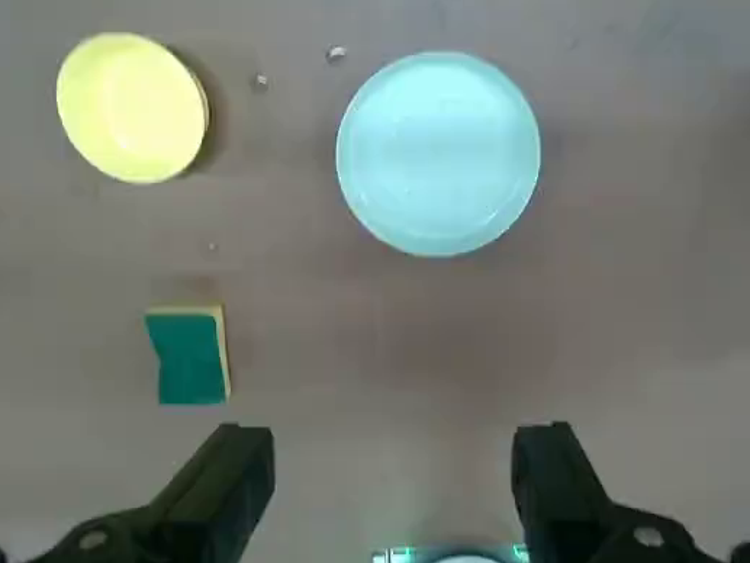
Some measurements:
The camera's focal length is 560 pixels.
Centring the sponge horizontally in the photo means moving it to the right.
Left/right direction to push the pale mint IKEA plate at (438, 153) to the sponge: left.
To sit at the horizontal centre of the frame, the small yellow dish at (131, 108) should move right.
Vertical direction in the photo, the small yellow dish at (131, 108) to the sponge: down.
